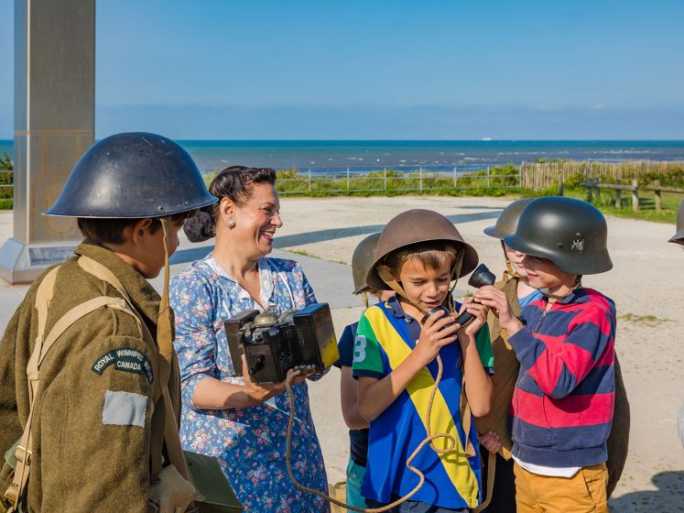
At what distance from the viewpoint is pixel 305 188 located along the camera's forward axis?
33.9 metres

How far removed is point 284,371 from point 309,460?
614mm

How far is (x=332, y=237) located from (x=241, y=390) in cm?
1436

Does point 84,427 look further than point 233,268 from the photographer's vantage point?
No

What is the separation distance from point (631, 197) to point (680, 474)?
24735 millimetres

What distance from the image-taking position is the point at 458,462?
2.66 meters

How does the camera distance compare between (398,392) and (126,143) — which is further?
(398,392)

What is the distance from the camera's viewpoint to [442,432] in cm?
265

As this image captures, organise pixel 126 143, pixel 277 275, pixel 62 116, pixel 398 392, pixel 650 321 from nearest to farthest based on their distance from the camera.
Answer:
pixel 126 143 → pixel 398 392 → pixel 277 275 → pixel 650 321 → pixel 62 116

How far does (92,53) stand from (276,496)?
994 cm

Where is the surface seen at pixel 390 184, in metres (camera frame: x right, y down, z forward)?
(2.05, -3.03, 33.75)

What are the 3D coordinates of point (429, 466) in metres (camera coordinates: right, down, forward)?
(0.29, 0.69, 2.64)

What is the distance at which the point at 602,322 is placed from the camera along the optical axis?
2941 millimetres

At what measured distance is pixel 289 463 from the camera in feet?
8.45

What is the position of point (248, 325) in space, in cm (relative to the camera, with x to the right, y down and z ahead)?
(-27, 20, 235)

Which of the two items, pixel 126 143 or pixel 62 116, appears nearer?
pixel 126 143

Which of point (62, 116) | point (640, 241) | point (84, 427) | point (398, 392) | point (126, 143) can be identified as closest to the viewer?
point (84, 427)

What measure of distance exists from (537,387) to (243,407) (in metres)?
1.13

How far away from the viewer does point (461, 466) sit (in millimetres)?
2666

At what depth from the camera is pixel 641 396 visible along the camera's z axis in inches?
256

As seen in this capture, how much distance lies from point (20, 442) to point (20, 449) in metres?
0.03

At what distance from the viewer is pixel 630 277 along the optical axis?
1203 centimetres

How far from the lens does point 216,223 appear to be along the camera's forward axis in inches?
123
